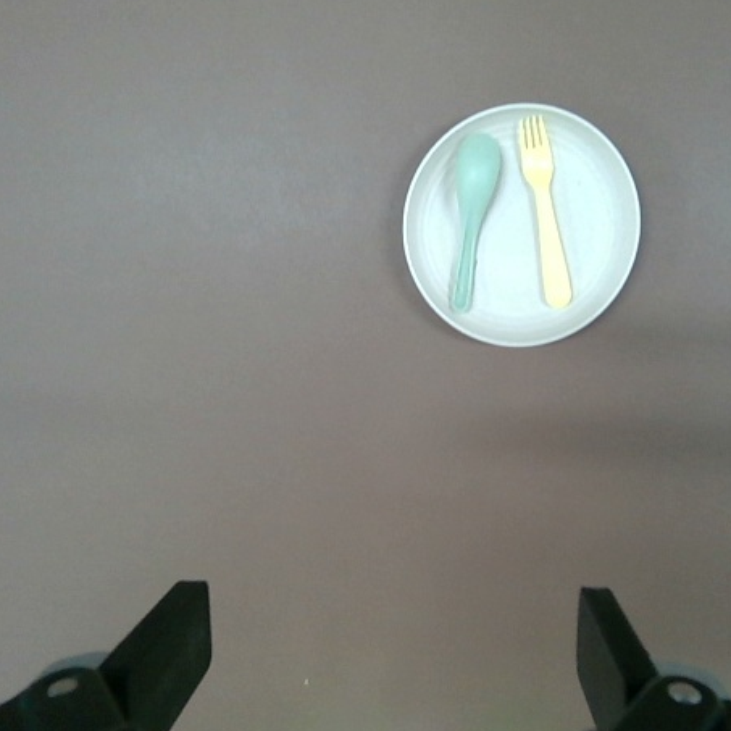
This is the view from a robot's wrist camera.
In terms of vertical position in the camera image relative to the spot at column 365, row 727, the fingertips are further up.
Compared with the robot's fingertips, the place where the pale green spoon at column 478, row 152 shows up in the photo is higher.
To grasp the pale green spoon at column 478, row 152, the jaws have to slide right.
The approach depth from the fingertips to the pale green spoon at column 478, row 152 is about 374 mm.
